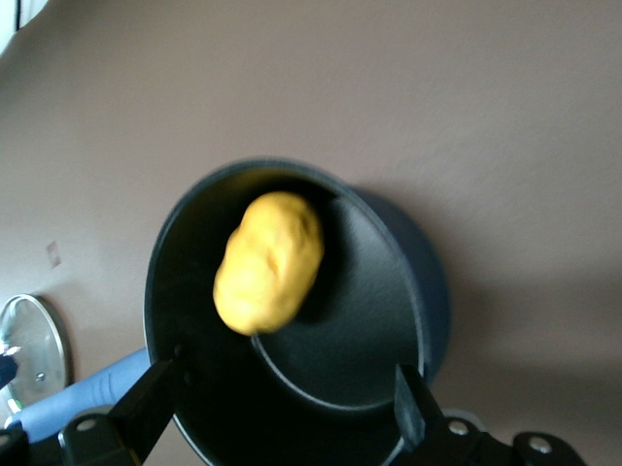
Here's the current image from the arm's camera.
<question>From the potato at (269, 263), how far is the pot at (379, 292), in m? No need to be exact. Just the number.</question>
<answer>0.07</answer>
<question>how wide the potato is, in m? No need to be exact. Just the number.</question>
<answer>0.06</answer>
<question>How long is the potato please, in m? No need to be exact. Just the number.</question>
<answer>0.09</answer>
